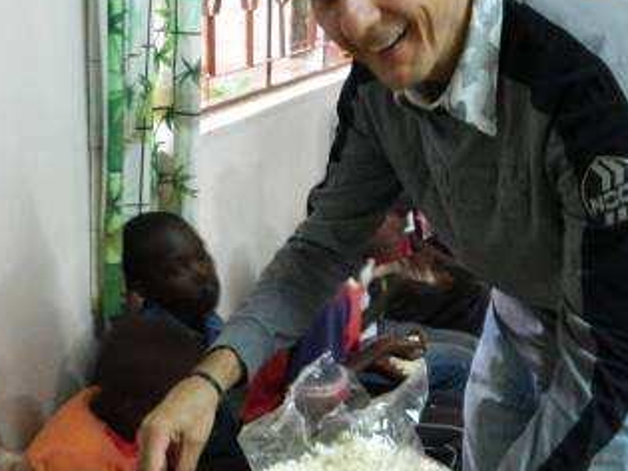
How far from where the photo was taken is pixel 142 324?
1580 mm

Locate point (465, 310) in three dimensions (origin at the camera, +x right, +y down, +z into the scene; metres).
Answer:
(0.38, 0.19, 2.47)

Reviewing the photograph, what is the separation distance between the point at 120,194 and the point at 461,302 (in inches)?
42.2

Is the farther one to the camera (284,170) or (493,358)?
(284,170)

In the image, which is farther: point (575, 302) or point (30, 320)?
point (30, 320)

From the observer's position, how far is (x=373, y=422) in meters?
1.19

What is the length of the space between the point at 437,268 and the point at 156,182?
3.24 ft

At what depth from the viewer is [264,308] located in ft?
4.00

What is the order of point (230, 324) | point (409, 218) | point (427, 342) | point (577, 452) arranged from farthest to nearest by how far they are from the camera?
point (409, 218)
point (427, 342)
point (230, 324)
point (577, 452)

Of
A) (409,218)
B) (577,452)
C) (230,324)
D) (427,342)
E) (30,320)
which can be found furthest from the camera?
(409,218)

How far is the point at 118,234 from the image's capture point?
1723 mm

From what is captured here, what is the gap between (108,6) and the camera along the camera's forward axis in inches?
64.2

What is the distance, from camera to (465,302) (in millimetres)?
2475

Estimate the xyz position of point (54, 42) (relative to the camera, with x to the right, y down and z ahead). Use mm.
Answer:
(-402, -295, 1554)

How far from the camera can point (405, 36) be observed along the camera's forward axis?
887 millimetres

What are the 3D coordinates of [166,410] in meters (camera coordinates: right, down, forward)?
(-0.17, 0.20, 1.09)

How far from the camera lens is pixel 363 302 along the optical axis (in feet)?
8.04

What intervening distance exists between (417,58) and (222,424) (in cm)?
83

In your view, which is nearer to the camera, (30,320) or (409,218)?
(30,320)

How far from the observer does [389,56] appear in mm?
904

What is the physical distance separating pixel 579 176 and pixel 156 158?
43.2 inches

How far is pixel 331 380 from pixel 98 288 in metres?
0.63

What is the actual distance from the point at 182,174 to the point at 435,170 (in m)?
0.88
